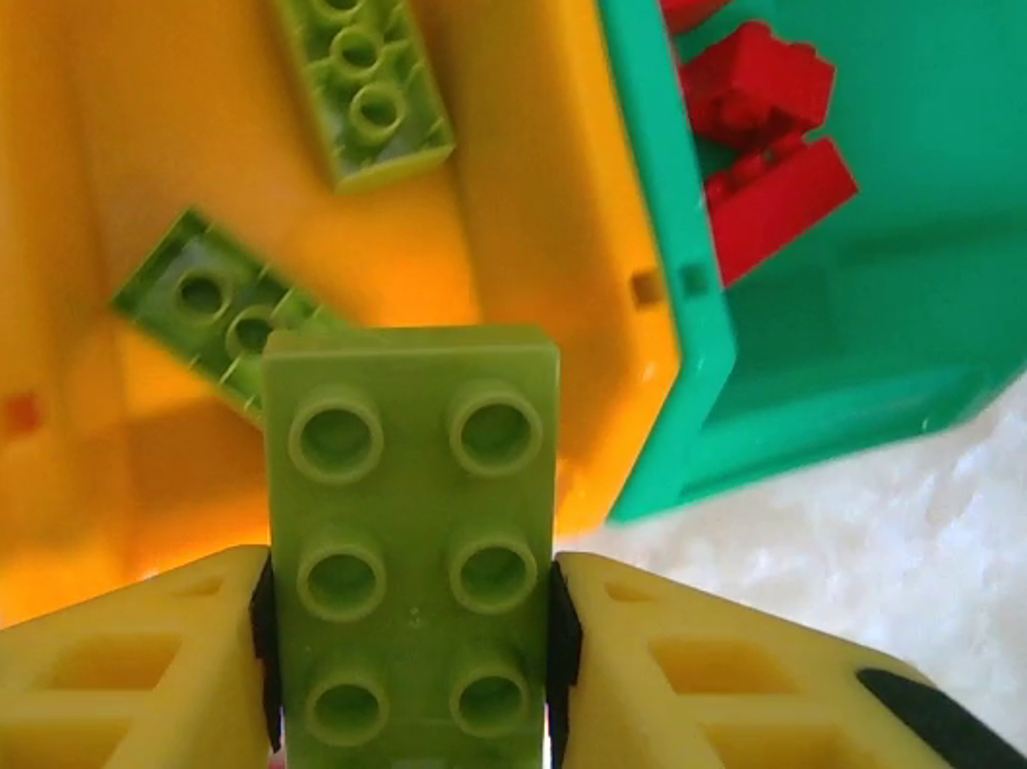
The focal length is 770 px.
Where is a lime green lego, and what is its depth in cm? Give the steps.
Pixel: (407, 516)
Endpoints: (272, 548), (551, 544)
Span in the image = sqrt((551 - 272)^2 + (548 - 544)^2) = 279 px
True span: about 3.1 cm
Depth = focal length * true span / span in the image = 770 * 3.1 / 279 = 8.6 cm
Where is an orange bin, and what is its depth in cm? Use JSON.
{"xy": [171, 92], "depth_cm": 20.4}
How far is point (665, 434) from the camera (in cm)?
16.6
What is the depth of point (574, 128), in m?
0.153
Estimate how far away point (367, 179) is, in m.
0.200
